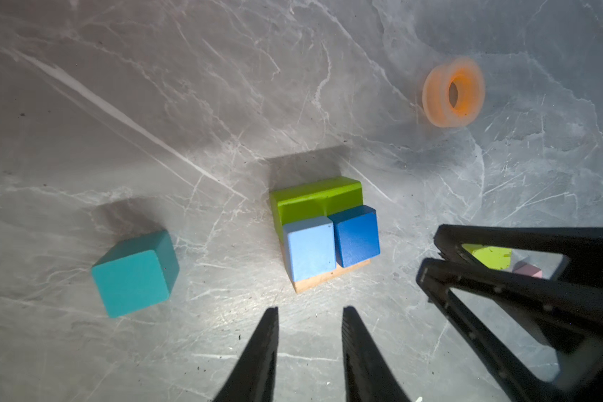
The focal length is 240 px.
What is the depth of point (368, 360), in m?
0.07
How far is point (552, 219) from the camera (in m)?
0.30
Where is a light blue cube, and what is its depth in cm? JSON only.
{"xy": [309, 247], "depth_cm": 14.3}
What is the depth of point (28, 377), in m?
0.14
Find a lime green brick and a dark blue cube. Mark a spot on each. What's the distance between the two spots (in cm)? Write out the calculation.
Lime green brick: at (314, 197), depth: about 15.5 cm
Dark blue cube: at (357, 235), depth: about 15.3 cm
Offset across the image: about 3.5 cm
Depth offset = 15.5 - 15.3 = 0.2 cm
Straight-line distance = sqrt(offset across the image^2 + depth offset^2) = sqrt(3.5^2 + 0.2^2) = 3.5 cm
